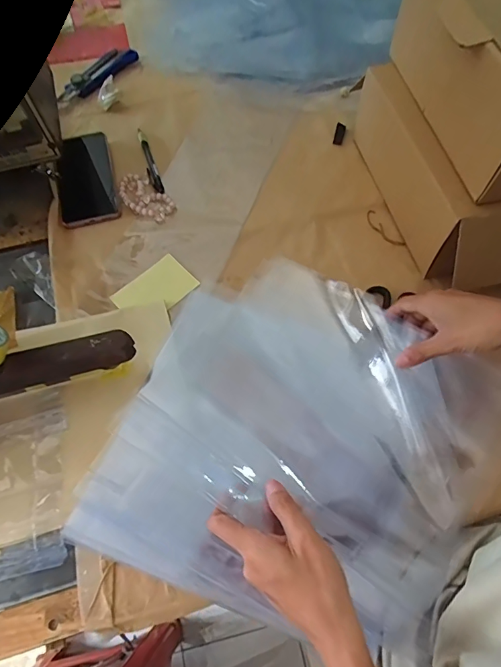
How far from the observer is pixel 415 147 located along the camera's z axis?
1.465 ft

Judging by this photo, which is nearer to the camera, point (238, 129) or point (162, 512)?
point (162, 512)

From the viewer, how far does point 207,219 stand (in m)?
0.535

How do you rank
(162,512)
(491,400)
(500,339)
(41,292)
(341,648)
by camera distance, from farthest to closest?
1. (41,292)
2. (491,400)
3. (162,512)
4. (500,339)
5. (341,648)

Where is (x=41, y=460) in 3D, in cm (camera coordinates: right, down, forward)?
(-20.6, 12.5, 40.1)

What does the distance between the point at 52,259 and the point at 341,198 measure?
37.8 cm

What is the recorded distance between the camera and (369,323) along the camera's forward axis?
42.9cm

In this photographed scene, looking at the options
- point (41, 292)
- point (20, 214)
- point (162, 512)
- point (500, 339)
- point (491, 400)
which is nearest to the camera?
point (500, 339)

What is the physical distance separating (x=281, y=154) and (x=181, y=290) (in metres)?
0.264

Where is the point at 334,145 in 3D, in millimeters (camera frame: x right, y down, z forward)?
(121, -270, 587)

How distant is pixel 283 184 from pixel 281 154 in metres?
0.057

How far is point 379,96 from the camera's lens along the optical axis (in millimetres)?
488

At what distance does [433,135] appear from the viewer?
436mm

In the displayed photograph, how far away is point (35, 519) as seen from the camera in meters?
0.375

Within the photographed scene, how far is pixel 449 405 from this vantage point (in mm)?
411

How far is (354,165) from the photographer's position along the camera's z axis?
22.41 inches

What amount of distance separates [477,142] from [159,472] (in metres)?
0.429

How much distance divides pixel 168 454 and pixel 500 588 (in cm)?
27.0

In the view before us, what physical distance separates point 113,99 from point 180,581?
65.1 cm

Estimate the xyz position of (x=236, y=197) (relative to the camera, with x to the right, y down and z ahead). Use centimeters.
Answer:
(-1.9, -18.1, 54.1)

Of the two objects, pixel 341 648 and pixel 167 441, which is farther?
pixel 167 441

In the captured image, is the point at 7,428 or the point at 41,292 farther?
the point at 41,292

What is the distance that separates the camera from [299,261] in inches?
20.20
